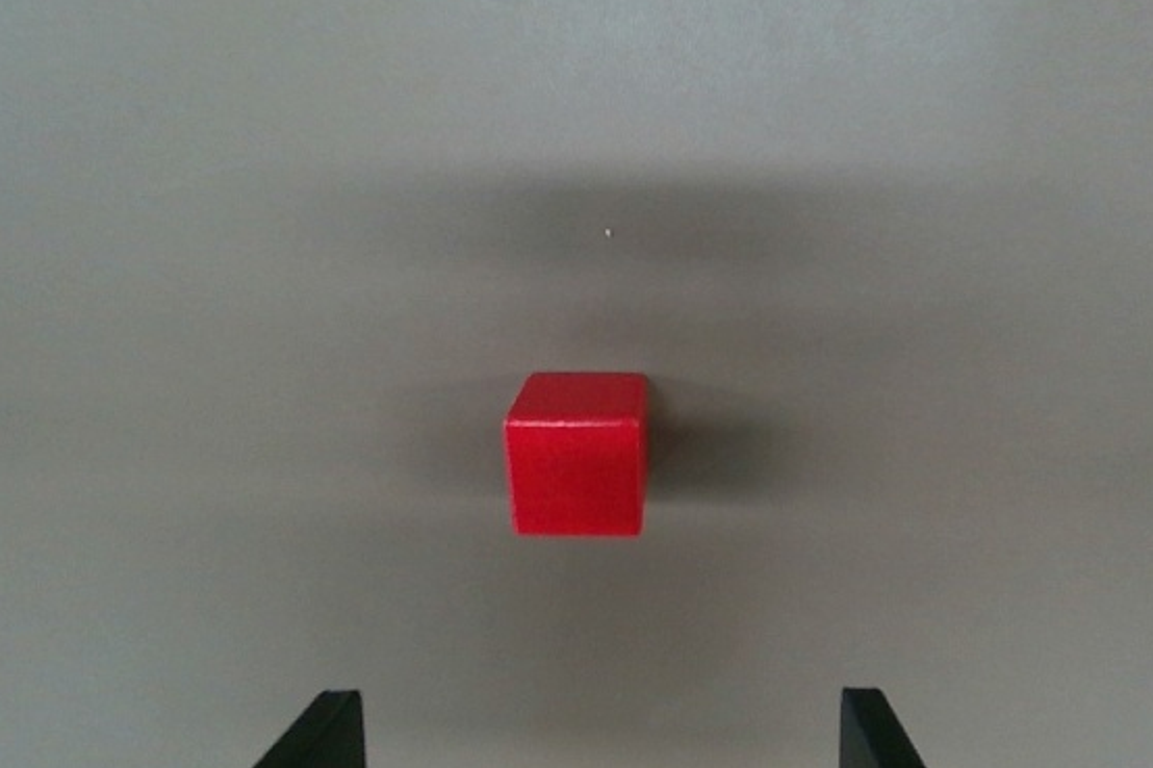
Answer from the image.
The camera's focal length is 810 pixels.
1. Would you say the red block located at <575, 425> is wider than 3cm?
Yep
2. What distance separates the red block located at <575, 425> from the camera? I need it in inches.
11.4in
